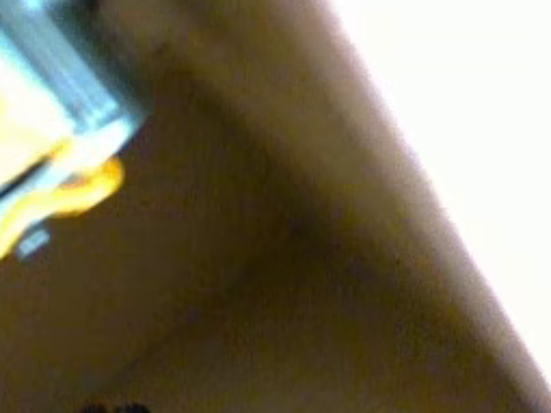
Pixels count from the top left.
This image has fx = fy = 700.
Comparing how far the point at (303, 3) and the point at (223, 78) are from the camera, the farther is the point at (223, 78).
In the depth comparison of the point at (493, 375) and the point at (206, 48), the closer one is the point at (493, 375).
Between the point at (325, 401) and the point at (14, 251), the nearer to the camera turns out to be the point at (325, 401).
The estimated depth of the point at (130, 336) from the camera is 190 mm.
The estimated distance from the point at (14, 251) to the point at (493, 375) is 111 mm.
